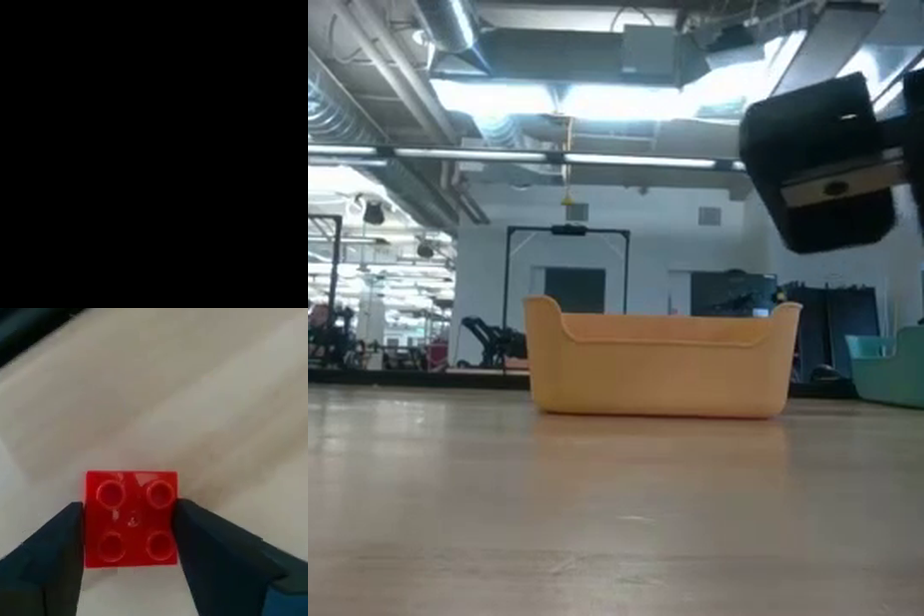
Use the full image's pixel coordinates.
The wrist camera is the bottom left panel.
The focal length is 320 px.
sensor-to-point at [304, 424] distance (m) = 0.122
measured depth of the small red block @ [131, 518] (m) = 0.103
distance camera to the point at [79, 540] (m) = 0.086
